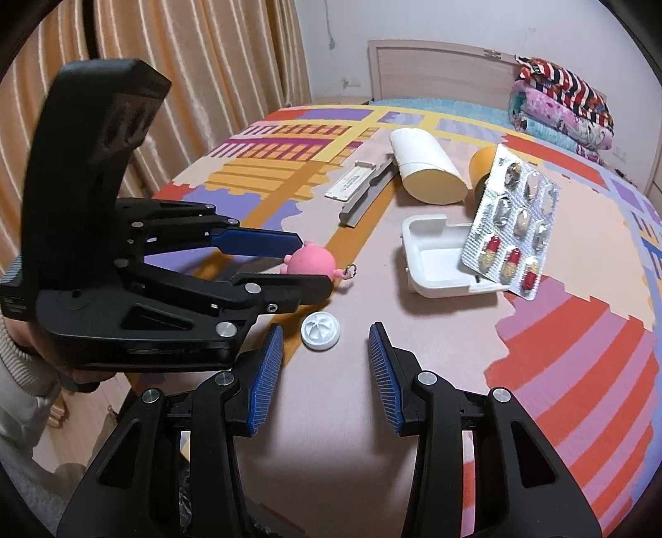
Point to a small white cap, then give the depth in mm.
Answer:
(321, 331), 132 mm

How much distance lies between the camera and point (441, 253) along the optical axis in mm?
155

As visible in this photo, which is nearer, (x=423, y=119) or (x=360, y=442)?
(x=360, y=442)

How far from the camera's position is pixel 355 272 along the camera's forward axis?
15.5 centimetres

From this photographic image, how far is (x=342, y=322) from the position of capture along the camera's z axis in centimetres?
13.9

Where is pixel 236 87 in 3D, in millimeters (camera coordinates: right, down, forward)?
(-587, -1133, 1199)

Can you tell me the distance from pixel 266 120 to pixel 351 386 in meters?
0.49

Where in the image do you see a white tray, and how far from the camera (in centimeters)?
[435, 261], 15.2 centimeters

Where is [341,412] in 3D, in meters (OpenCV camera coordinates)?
(0.005, 0.067, 0.108)

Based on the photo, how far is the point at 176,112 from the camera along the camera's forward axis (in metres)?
0.98

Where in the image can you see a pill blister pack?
(511, 222)

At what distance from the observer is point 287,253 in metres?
0.17

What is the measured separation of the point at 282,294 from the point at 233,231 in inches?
2.20

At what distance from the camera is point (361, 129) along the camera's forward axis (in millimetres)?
313

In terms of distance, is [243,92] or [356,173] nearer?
[356,173]

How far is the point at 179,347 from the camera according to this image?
0.07 meters

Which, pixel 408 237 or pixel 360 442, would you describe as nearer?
pixel 360 442

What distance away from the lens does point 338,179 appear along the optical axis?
23.3 centimetres

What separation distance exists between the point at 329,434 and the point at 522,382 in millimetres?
102

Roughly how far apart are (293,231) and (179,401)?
149mm
